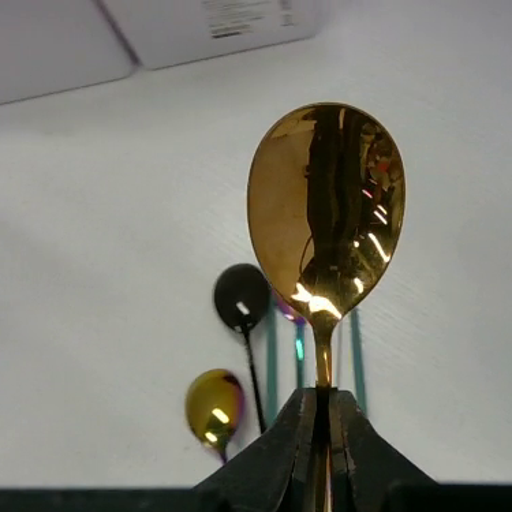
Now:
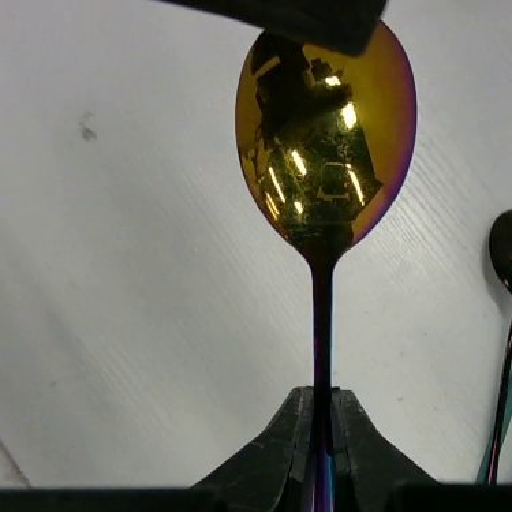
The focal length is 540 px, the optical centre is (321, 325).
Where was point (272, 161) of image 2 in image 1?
moved
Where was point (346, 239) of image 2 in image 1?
moved
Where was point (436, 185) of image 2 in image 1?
[166, 272]
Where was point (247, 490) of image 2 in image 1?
on the gripper
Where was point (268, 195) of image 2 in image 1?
moved
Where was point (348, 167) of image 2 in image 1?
moved
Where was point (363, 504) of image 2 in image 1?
on the gripper
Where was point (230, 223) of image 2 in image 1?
[21, 360]
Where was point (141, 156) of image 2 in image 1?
out of view
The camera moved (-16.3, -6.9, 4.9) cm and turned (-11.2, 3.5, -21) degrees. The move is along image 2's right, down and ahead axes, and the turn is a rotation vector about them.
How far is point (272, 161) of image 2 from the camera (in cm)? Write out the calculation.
Match in image 1: it moved, so can't triangulate
Estimated depth: about 11.6 cm
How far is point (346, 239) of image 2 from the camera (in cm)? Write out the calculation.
Match in image 1: it moved, so can't triangulate
Estimated depth: about 12.0 cm
